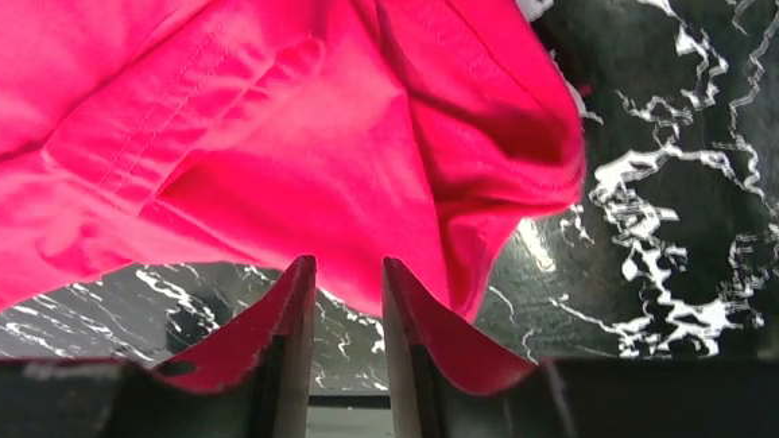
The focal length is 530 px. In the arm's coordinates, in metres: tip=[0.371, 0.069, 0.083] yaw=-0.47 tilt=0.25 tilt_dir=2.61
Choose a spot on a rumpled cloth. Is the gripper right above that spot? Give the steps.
Rumpled cloth: pixel (227, 86)
Where the gripper would land: (389, 130)
Offset right in the image ≈ -0.057 m
Offset up in the image ≈ 0.013 m
Image right, in the arm's axes = (cos(yaw), sin(yaw)) = (cos(-0.47), sin(-0.47)) = (0.892, -0.453)
Image up, in the arm's axes = (-sin(yaw), cos(yaw)) = (0.453, 0.892)
Move = offset right × image right + offset up × image up = -0.057 × (0.892, -0.453) + 0.013 × (0.453, 0.892) = (-0.045, 0.037) m
Target = tip + move = (0.371, 0.069) + (-0.045, 0.037) = (0.326, 0.106) m
Distance to move = √((-0.045)² + 0.037²) = 0.058 m
Lined up (within 0.02 m)? 0.058 ≥ 0.02, so no
